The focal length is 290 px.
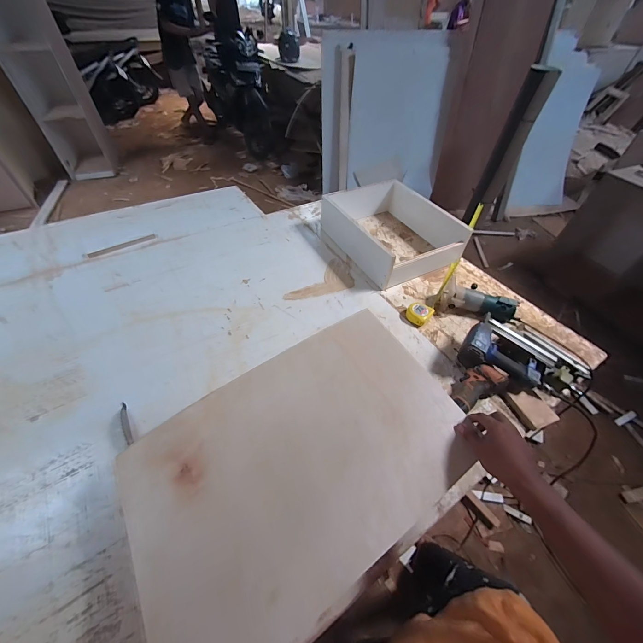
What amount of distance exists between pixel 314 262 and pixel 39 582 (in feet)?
3.263

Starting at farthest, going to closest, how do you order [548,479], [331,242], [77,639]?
[548,479] > [331,242] > [77,639]

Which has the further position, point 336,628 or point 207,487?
point 336,628

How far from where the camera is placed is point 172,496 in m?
0.463

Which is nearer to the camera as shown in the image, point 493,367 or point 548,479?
point 493,367

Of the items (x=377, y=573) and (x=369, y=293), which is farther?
(x=369, y=293)

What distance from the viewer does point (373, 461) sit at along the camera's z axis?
1.598 ft

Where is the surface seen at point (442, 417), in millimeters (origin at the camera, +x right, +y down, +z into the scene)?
(233, 185, 551)

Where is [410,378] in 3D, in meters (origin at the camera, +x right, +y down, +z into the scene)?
(0.184, 0.118, 0.592)

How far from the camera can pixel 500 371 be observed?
75.2cm

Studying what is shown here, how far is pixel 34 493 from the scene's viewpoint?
1.843ft

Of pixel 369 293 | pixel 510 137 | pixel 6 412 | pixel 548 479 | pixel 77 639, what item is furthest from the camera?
pixel 510 137

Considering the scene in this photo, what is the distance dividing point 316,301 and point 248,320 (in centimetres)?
23.2

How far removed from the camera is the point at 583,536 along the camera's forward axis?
353 mm

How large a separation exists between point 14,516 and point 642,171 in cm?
315.4

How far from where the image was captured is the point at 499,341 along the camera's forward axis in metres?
0.802

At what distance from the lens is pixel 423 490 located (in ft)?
1.539

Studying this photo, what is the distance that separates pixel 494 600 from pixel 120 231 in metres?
1.527

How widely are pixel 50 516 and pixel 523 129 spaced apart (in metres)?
3.074

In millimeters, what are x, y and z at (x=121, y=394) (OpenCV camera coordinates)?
(-495, 180, 708)

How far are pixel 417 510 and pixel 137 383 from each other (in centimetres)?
69.5

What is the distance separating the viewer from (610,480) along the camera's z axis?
1.344 meters

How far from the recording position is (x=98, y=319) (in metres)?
0.846
